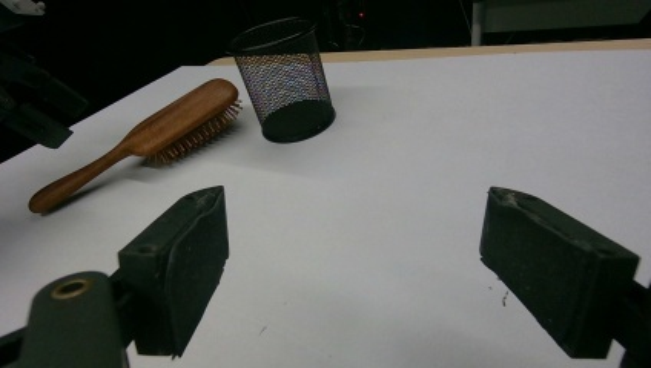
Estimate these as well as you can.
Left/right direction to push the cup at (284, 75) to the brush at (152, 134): left.
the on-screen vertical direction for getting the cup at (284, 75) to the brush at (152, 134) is down
